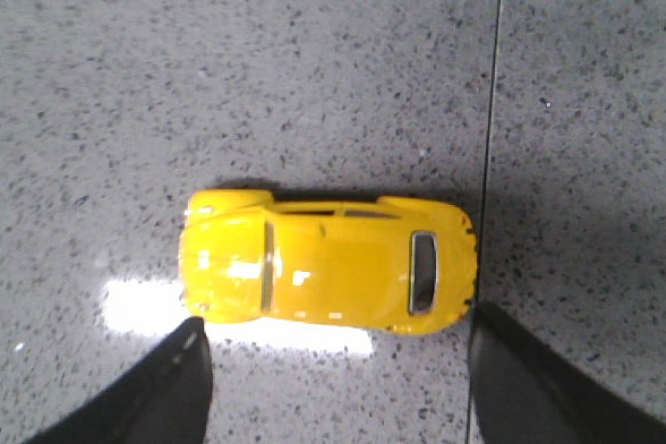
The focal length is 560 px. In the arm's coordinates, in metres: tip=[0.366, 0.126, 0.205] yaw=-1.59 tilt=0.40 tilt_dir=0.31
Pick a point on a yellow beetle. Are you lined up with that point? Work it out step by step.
Yellow beetle: at (387, 263)
Spot straight below the gripper: (373, 304)
Offset right in the image ≈ 0.006 m
Offset up in the image ≈ 0.013 m
Image right, in the arm's axes = (cos(yaw), sin(yaw)) = (cos(-1.59), sin(-1.59)) = (-0.019, -1.000)
Image up, in the arm's axes = (-sin(yaw), cos(yaw)) = (1.000, -0.019)
Move = offset right × image right + offset up × image up = 0.006 × (-0.019, -1.000) + 0.013 × (1.000, -0.019) = (0.013, -0.006) m
Target = tip + move = (0.366, 0.126) + (0.013, -0.006) = (0.379, 0.120) m
Distance to move = √(0.013² + (-0.006)²) = 0.014 m
Lined up (within 0.02 m)? 0.014 < 0.02, so yes
